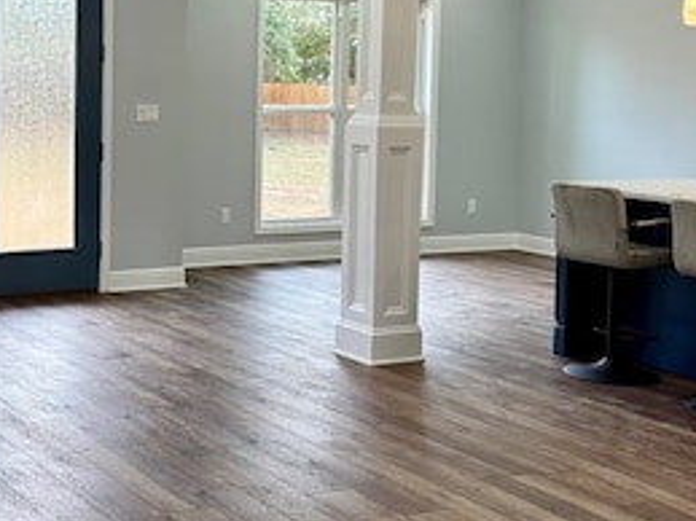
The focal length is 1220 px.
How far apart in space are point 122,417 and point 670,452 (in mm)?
2223

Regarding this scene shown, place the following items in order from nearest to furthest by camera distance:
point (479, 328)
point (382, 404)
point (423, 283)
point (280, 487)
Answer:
point (280, 487) → point (382, 404) → point (479, 328) → point (423, 283)

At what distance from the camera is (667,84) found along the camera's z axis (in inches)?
362

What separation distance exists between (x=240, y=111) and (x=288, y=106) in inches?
18.8

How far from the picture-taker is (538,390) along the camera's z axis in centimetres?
603

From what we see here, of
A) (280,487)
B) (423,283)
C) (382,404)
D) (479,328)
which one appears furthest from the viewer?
(423,283)

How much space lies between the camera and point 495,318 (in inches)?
303

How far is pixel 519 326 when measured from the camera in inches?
295

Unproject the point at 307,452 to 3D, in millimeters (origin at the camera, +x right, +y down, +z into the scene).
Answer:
(-166, 740, 4867)

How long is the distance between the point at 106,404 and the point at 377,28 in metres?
2.27

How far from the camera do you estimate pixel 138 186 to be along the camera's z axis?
26.2 feet

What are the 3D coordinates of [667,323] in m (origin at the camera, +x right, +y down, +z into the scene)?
(1.59, 0.30, 6.50)

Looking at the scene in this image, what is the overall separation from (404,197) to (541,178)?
4372mm

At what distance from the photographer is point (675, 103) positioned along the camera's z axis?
915 centimetres

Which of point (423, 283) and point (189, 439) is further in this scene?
point (423, 283)

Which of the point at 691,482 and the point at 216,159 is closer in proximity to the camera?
the point at 691,482

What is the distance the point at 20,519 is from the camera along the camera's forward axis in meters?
3.99

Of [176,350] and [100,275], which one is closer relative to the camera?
[176,350]

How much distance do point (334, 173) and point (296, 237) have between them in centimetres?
62

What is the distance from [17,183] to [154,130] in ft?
3.32

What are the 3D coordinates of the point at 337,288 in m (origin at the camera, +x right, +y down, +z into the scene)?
(-0.08, 0.18, 8.42)

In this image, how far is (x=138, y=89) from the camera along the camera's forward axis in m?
7.89

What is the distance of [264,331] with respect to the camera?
22.9 feet
